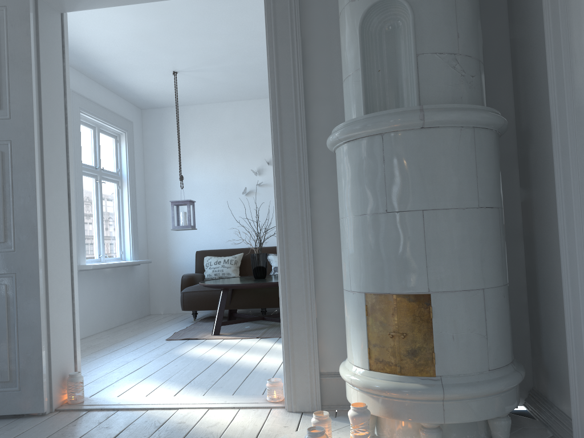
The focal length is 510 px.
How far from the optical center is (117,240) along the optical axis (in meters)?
6.21

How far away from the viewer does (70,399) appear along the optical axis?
2843 millimetres

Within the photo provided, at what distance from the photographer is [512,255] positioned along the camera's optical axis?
8.15 feet

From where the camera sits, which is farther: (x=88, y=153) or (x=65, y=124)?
(x=88, y=153)

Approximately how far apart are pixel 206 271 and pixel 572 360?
494cm

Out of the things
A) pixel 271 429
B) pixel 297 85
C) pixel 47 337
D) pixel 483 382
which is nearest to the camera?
pixel 483 382

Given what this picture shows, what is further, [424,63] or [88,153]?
[88,153]

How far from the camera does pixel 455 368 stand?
190 centimetres

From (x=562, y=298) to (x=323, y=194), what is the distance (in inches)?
46.6

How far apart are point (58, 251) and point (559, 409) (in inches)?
105

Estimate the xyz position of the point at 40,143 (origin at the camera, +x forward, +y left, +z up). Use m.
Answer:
(2.81, 1.40, 0.47)

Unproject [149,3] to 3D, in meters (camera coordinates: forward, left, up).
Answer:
(4.01, 1.13, 1.78)

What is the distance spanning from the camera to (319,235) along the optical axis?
8.57 feet

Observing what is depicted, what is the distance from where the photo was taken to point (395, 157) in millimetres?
1962

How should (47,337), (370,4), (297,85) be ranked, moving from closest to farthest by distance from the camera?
(370,4)
(297,85)
(47,337)

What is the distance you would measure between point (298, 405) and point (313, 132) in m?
1.39

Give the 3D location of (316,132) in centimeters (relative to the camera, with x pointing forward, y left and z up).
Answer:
(263, -13, 50)

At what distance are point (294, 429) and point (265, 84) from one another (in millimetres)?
4698

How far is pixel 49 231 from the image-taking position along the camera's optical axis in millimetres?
2828

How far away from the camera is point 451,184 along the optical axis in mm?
1925

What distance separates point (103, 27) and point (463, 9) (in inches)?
134

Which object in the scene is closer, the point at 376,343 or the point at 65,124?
the point at 376,343

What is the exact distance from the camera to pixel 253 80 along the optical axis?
6.00 meters
